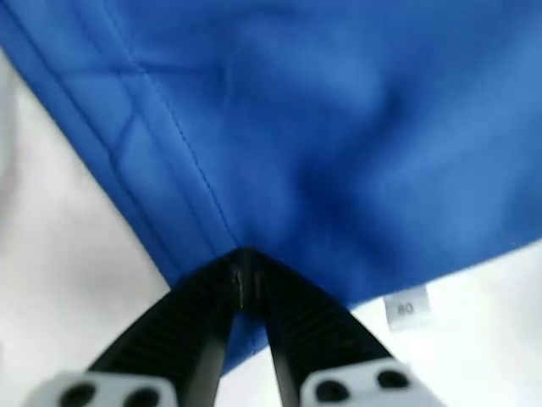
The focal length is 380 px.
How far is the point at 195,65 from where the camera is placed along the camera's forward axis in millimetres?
123

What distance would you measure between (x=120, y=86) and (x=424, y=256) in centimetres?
11.6

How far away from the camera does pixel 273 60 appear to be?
12.1cm

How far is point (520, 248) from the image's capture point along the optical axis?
0.131 meters

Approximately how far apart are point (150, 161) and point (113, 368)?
68 millimetres

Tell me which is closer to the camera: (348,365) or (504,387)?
(348,365)

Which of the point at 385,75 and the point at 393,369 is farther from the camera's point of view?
the point at 385,75

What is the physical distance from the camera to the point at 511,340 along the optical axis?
143mm

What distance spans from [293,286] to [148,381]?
0.160ft

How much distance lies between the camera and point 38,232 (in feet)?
0.456

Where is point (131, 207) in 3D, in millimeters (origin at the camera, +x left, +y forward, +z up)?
(48, 131, -1)

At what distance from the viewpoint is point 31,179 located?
0.435 feet

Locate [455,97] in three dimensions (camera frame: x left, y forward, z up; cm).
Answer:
(-5.9, 12.3, 3.4)

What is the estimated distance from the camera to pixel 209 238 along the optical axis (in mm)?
134

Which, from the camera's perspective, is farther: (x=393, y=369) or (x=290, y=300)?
(x=290, y=300)

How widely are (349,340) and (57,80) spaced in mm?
115

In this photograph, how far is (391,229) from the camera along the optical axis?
131mm

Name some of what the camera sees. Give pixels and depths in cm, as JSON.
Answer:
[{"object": "small white tag", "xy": [406, 308], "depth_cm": 14.1}]
